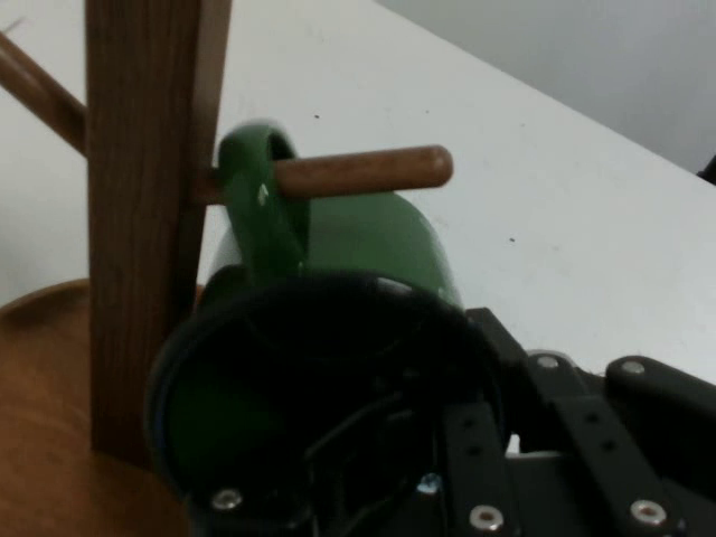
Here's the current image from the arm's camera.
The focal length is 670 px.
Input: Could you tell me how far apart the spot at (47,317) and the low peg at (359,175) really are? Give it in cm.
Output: 17
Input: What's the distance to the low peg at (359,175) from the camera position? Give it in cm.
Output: 15
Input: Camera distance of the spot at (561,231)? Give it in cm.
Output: 43
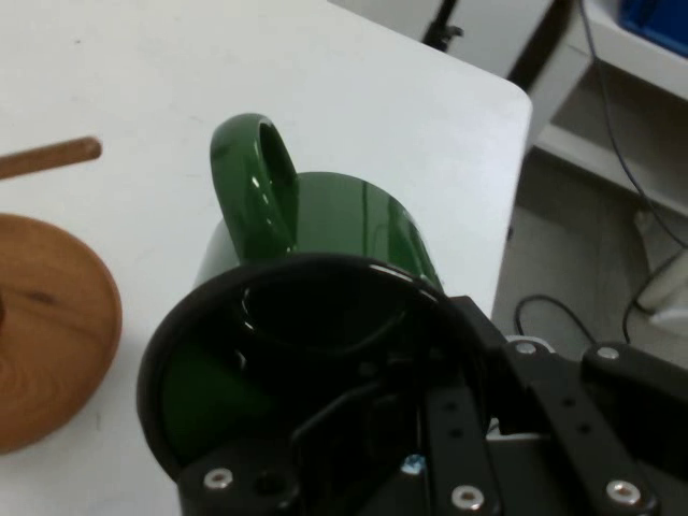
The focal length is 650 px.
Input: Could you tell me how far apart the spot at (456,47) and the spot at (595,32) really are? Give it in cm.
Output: 19
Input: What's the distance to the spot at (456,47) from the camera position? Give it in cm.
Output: 98
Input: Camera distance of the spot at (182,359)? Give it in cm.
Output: 17
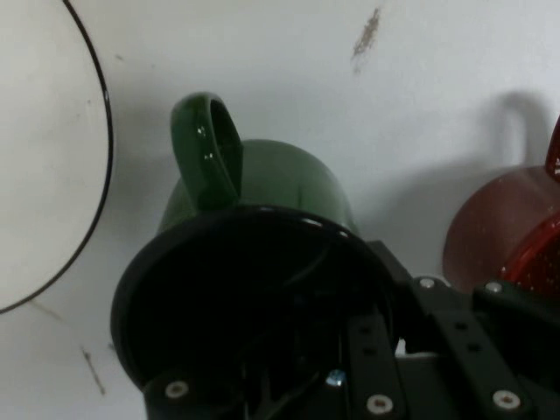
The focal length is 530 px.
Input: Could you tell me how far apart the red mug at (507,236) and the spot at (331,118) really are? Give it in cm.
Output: 9
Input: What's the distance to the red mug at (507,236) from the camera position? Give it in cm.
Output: 20
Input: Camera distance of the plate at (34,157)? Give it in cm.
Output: 26
